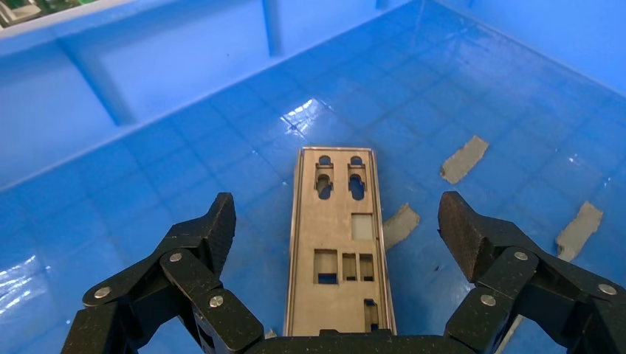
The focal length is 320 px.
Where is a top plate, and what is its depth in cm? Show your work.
Location: (339, 243)
Edges: (290, 241), (383, 241)
Size in pixels = 383 - 290 = 93 px
Actual size ~ 4.6 cm
Distance from the camera = focal length * actual size / size in pixels = 320 * 4.6 / 93 = 15.8 cm
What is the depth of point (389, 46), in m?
0.271
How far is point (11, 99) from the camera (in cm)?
15.6
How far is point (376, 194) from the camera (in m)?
0.173
